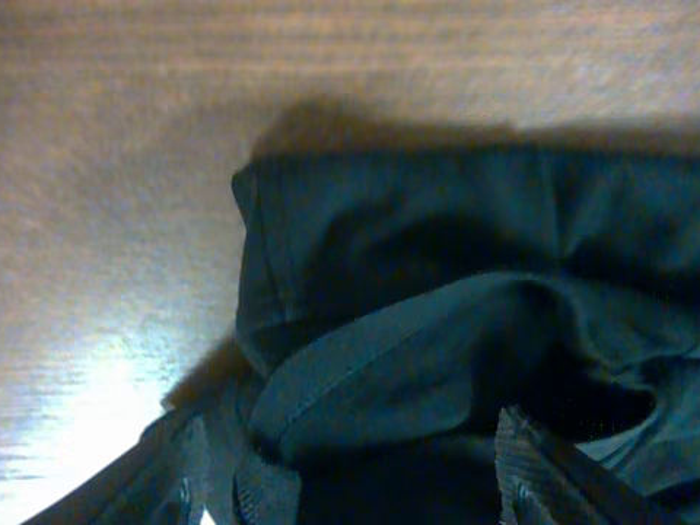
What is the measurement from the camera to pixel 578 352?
16.9cm

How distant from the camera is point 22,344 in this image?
0.192m

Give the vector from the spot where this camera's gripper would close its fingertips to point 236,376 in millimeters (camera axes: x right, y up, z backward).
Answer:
(-46, -13, -98)

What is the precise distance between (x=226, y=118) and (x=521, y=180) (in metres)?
0.101

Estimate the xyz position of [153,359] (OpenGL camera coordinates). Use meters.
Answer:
(-0.080, -0.040, -0.194)

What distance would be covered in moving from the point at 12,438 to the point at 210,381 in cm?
9.7

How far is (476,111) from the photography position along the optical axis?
0.522ft

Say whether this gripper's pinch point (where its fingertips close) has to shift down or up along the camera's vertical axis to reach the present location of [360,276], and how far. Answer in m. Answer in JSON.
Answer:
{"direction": "up", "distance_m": 0.029}

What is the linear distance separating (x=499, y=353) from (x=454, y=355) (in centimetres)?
1.8

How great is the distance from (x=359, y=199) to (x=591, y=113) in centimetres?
8.5

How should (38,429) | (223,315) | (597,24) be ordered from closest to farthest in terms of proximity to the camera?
(597,24)
(223,315)
(38,429)

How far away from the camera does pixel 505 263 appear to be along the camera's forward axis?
159 millimetres

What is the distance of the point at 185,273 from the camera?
180 mm

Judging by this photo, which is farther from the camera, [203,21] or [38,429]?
[38,429]

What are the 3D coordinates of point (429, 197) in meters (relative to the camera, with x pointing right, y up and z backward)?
(0.026, 0.021, -0.154)

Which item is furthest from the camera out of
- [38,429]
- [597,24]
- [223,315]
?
[38,429]

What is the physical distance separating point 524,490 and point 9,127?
0.621 ft

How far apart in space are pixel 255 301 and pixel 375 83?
0.083m

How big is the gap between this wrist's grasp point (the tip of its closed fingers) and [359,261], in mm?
72

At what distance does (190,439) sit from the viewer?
0.086m

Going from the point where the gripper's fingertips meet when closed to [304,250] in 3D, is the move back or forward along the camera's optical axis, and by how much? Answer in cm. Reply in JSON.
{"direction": "forward", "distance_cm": 6.1}

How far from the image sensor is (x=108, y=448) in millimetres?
210

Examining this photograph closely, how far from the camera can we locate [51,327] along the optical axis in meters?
0.189

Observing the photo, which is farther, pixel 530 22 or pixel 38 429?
pixel 38 429

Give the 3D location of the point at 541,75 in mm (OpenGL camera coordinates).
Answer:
(63, 62, -155)

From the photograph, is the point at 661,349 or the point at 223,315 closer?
the point at 661,349

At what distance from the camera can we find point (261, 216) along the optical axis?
0.153 m
